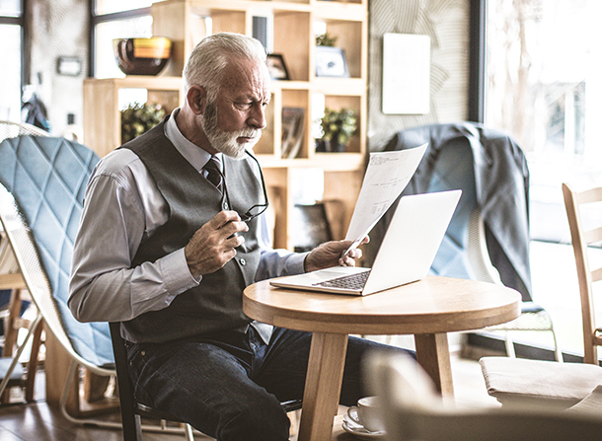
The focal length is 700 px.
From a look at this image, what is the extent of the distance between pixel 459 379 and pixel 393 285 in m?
1.94

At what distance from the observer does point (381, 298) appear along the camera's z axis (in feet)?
4.89

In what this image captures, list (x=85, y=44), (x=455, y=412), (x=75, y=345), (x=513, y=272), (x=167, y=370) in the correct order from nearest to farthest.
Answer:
(x=455, y=412) < (x=167, y=370) < (x=75, y=345) < (x=513, y=272) < (x=85, y=44)

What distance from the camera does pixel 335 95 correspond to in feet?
11.4

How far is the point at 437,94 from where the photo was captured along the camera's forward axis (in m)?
3.78

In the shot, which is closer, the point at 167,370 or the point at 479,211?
the point at 167,370

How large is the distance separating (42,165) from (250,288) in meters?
1.06

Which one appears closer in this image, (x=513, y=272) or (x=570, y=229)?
(x=570, y=229)

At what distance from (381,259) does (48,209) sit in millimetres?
1304

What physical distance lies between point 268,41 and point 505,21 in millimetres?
1265

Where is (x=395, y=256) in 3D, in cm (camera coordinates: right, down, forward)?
(20, 8, 150)

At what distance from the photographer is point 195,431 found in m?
2.78

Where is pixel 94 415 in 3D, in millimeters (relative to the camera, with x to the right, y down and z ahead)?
(-845, 799, 2869)

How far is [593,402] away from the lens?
1.32 metres

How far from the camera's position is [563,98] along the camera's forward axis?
3459 mm

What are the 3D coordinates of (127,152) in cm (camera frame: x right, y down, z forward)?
(-42, -16, 168)

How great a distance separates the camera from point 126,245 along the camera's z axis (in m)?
1.62

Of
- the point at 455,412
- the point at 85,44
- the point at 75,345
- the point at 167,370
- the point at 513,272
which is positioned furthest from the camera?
the point at 85,44

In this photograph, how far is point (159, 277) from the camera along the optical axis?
1.55 m

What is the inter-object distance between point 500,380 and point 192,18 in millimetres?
2141

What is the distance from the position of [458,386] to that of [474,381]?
0.12m

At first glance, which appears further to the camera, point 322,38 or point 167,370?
point 322,38

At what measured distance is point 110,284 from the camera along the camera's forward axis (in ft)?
5.09
